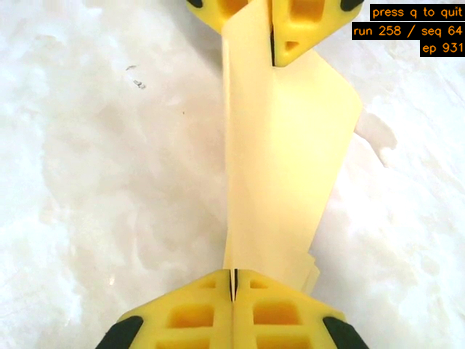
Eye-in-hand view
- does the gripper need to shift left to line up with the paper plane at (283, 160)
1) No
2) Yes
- 1)
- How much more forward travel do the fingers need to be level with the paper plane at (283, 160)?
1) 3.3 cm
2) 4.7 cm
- 2)
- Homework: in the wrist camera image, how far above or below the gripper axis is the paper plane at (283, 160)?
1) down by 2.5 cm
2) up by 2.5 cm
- 2)
